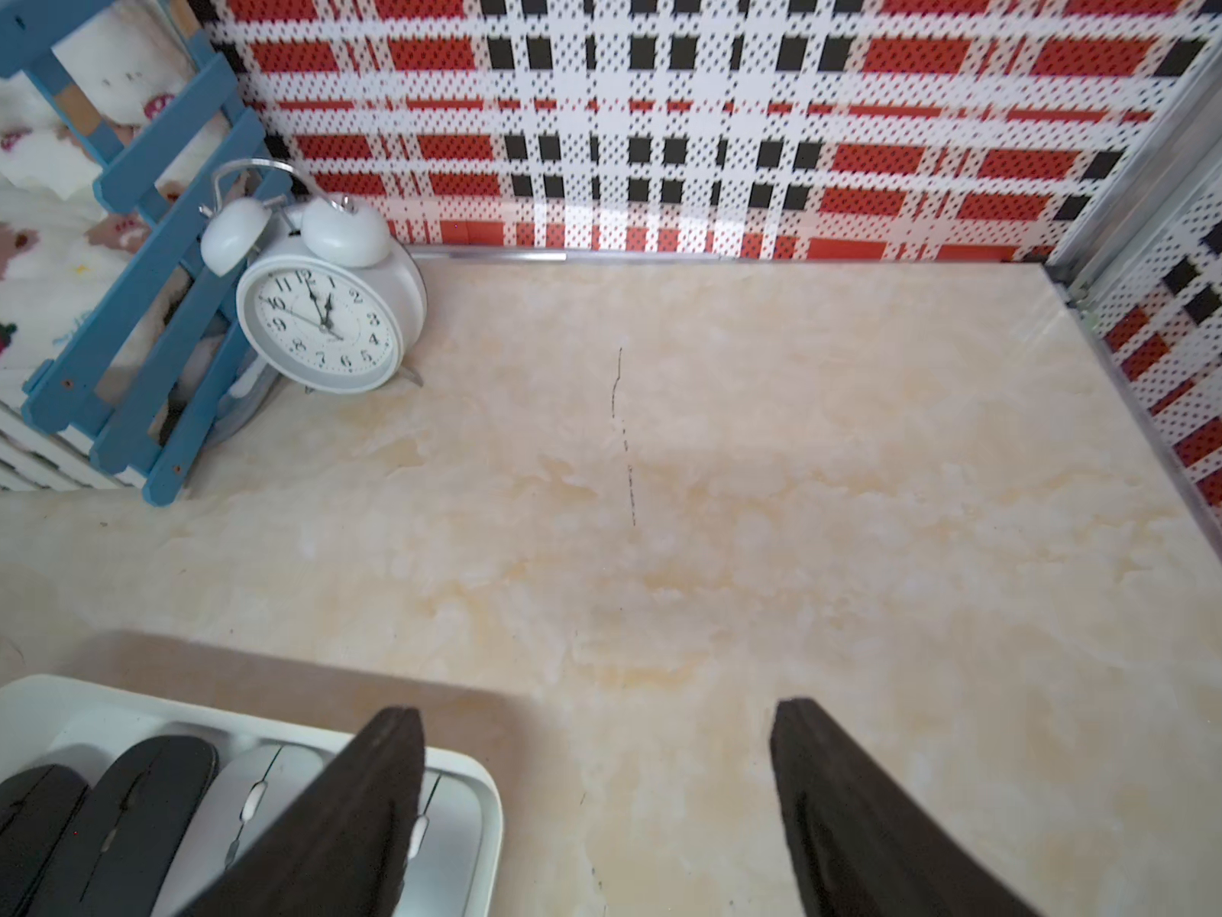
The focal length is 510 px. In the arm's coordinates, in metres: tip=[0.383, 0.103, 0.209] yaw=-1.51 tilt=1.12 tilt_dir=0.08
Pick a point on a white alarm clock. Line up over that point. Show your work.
White alarm clock: at (328, 294)
Where the gripper would land: (609, 825)
Error right in the image ≈ -0.177 m
Error up in the image ≈ 0.259 m
Image right, in the arm's axes = (cos(yaw), sin(yaw)) = (cos(-1.51), sin(-1.51)) = (0.061, -0.998)
Image up, in the arm's axes = (-sin(yaw), cos(yaw)) = (0.998, 0.061)
Move = error right · image right + error up · image up = -0.177 · (0.061, -0.998) + 0.259 · (0.998, 0.061) = (0.248, 0.192) m
New position = tip + move = (0.383, 0.103) + (0.248, 0.192) = (0.631, 0.295) m
Distance to move = √(0.248² + 0.192²) = 0.314 m
Lined up already (within 0.02 m)? 0.314 ≥ 0.02, so no
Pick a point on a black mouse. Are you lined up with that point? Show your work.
Black mouse: at (130, 823)
Where the gripper would land: (609, 825)
Error right in the image ≈ -0.220 m
Error up in the image ≈ -0.002 m
Image right, in the arm's axes = (cos(yaw), sin(yaw)) = (cos(-1.51), sin(-1.51)) = (0.061, -0.998)
Image up, in the arm's axes = (-sin(yaw), cos(yaw)) = (0.998, 0.061)
Move = error right · image right + error up · image up = -0.220 · (0.061, -0.998) + (-0.002) · (0.998, 0.061) = (-0.015, 0.219) m
New position = tip + move = (0.383, 0.103) + (-0.015, 0.219) = (0.368, 0.322) m
Distance to move = √((-0.015)² + 0.219²) = 0.220 m
Lined up (within 0.02 m)? 0.220 ≥ 0.02, so no
